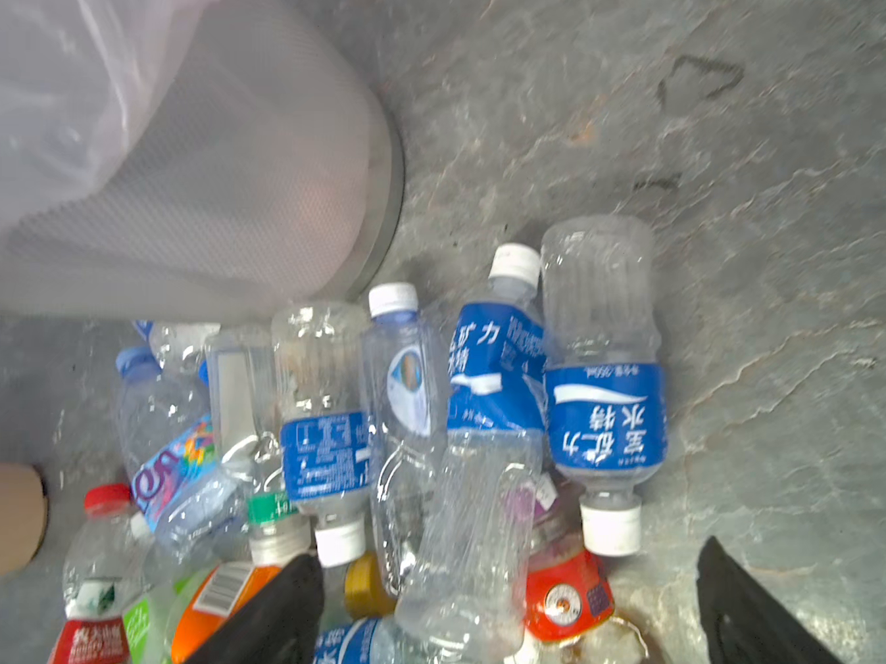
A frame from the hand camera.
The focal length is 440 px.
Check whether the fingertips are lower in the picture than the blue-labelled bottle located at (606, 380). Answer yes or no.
Yes.

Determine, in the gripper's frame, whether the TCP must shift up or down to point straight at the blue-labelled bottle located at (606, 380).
Move the gripper down.

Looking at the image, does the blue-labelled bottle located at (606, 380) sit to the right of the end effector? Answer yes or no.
Yes

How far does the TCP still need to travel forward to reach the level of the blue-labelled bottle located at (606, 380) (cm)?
12.0 centimeters or so.

